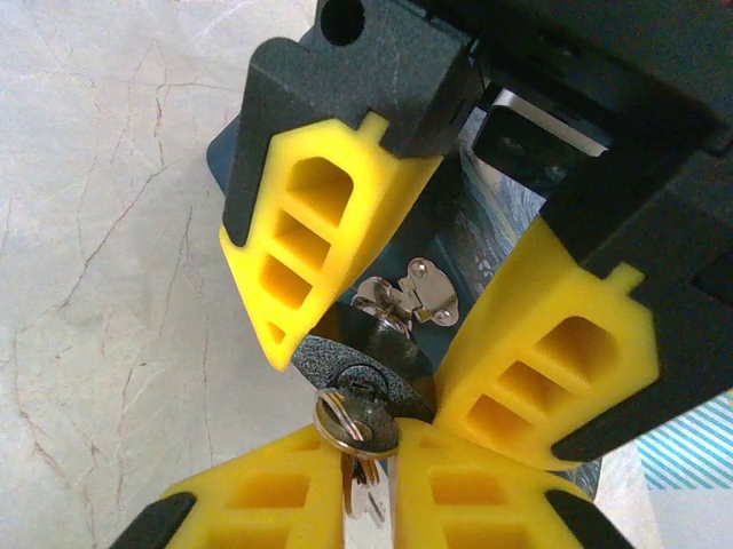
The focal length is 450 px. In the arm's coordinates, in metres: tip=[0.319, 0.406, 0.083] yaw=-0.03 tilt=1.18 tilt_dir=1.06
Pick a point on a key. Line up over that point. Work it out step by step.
Key: pixel (344, 421)
Where the gripper would land: (368, 445)
Gap right in the image ≈ -0.015 m
Gap up in the image ≈ 0.002 m
Image right, in the arm's axes = (cos(yaw), sin(yaw)) = (cos(-0.03), sin(-0.03)) = (1.000, -0.030)
Image up, in the arm's axes = (-sin(yaw), cos(yaw)) = (0.030, 1.000)
Move = gap right × image right + gap up × image up = -0.015 × (1.000, -0.030) + 0.002 × (0.030, 1.000) = (-0.015, 0.002) m
Target = tip + move = (0.319, 0.406) + (-0.015, 0.002) = (0.304, 0.408) m
Distance to move = √((-0.015)² + 0.002²) = 0.015 m
Lined up before moving (within 0.02 m)? 0.015 < 0.02, so yes
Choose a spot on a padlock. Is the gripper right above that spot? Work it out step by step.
Padlock: pixel (344, 357)
Where the gripper would land: (368, 445)
Gap right in the image ≈ -0.013 m
Gap up in the image ≈ 0.015 m
Image right, in the arm's axes = (cos(yaw), sin(yaw)) = (cos(-0.03), sin(-0.03)) = (1.000, -0.030)
Image up, in the arm's axes = (-sin(yaw), cos(yaw)) = (0.030, 1.000)
Move = gap right × image right + gap up × image up = -0.013 × (1.000, -0.030) + 0.015 × (0.030, 1.000) = (-0.013, 0.015) m
Target = tip + move = (0.319, 0.406) + (-0.013, 0.015) = (0.306, 0.421) m
Distance to move = √((-0.013)² + 0.015²) = 0.01985 m
Lined up (within 0.02 m)? 0.01985 < 0.02, so yes
